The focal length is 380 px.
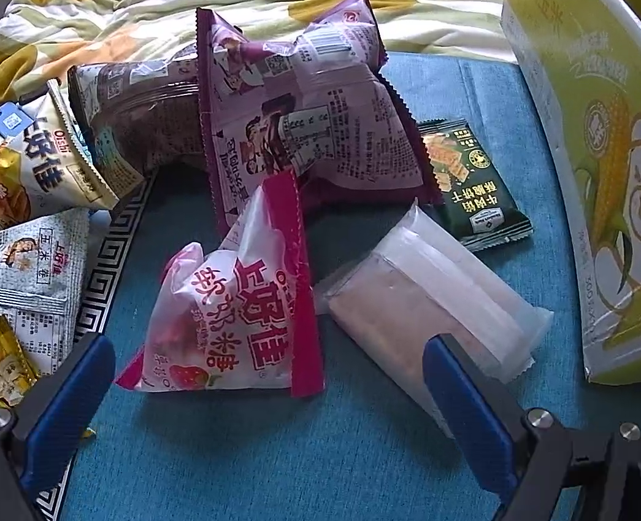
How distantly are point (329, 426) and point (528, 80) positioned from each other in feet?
0.847

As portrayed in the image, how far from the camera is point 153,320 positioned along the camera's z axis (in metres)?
0.145

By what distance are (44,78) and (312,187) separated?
0.783 meters

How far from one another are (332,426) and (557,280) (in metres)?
0.138

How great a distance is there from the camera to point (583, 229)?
0.163m

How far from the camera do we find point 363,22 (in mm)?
161

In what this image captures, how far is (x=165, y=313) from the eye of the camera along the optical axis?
0.465 ft

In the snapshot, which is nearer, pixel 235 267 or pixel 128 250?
pixel 235 267

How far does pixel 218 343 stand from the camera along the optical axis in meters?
0.149

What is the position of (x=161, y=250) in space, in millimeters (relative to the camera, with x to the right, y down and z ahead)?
(-95, -5, 212)

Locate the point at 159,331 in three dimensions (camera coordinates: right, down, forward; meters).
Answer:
(-0.066, 0.030, 0.145)

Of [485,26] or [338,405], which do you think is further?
[485,26]

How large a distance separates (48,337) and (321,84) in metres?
0.190

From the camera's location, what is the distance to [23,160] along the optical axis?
0.540 ft

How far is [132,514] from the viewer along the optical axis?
147 millimetres

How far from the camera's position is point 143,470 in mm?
158

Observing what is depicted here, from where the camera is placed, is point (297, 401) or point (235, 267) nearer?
point (235, 267)

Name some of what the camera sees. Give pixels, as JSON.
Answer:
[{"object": "box", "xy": [620, 182]}]
